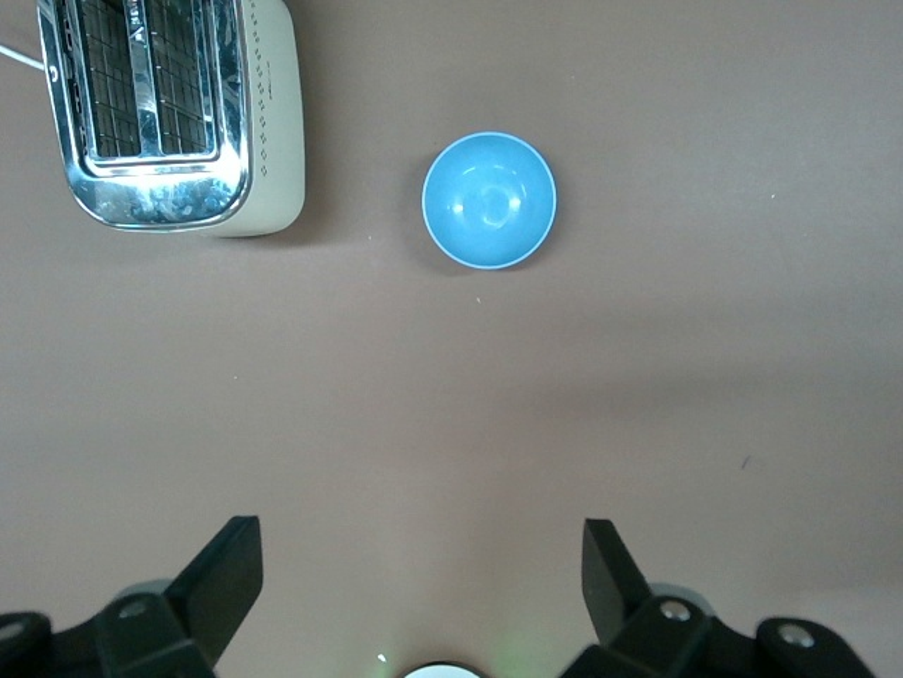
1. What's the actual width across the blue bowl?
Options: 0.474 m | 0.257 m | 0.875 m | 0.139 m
0.139 m
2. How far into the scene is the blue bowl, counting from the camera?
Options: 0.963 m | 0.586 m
0.586 m
